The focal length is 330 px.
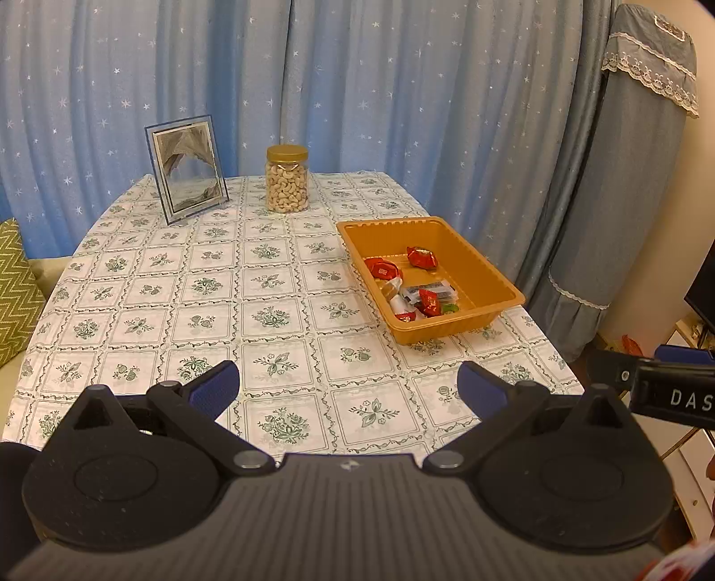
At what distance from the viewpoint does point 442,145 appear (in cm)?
109.6

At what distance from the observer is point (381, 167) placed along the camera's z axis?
103.1cm

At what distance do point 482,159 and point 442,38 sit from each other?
0.48 m

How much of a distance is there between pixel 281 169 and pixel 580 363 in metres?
1.66

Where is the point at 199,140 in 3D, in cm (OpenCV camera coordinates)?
(-33.4, -31.9, 64.7)

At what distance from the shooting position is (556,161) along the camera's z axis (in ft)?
3.75

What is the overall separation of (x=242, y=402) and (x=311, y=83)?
887 mm

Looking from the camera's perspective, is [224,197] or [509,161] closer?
[224,197]

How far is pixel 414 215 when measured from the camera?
2.460 feet

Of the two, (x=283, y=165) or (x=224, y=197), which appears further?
(x=224, y=197)

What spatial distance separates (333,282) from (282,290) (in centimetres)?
8.3

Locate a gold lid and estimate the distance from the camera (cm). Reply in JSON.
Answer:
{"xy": [288, 153], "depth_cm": 67.0}

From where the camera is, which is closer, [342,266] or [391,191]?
[342,266]

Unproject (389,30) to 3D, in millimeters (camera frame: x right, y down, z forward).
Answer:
(120, -731, 760)

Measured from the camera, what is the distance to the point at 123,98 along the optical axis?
70.0 centimetres

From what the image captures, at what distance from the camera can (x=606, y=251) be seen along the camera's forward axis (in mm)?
1052

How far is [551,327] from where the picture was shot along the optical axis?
1334 millimetres

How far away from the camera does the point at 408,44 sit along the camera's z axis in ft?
2.76
